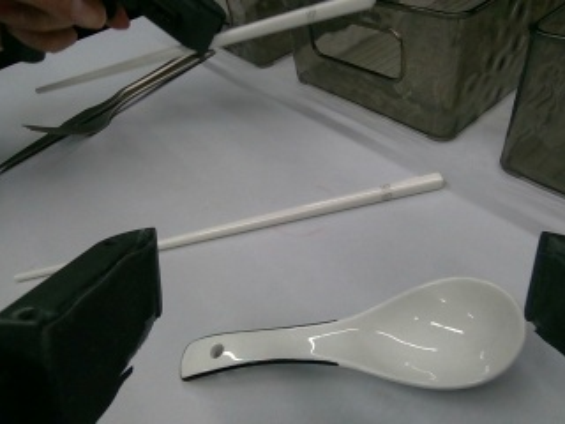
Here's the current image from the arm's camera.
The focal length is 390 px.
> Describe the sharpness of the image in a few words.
Slightly soft and grainy
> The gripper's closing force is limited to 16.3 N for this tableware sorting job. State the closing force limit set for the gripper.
The gripper's closing force limit is 16.3 N.
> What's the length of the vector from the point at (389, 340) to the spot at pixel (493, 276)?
55 millimetres
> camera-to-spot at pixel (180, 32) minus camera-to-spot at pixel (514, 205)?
34 millimetres
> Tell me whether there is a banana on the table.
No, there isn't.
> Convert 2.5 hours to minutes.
150 minutes
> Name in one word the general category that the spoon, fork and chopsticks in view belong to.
Utensils
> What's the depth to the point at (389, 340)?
149 millimetres
